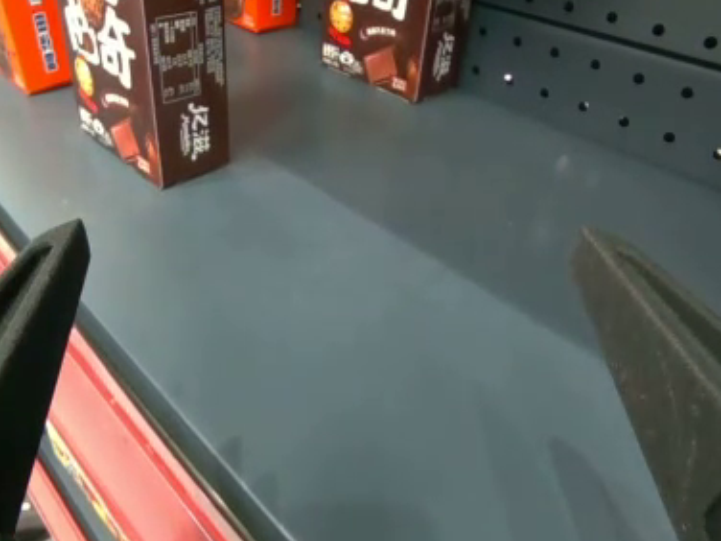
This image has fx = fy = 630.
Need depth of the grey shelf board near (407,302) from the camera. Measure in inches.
11.1
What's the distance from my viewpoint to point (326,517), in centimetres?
20.2
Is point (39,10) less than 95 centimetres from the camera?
Yes.
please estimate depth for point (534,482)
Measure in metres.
0.217
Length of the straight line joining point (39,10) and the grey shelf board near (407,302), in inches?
13.3
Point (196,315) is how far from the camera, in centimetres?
27.1
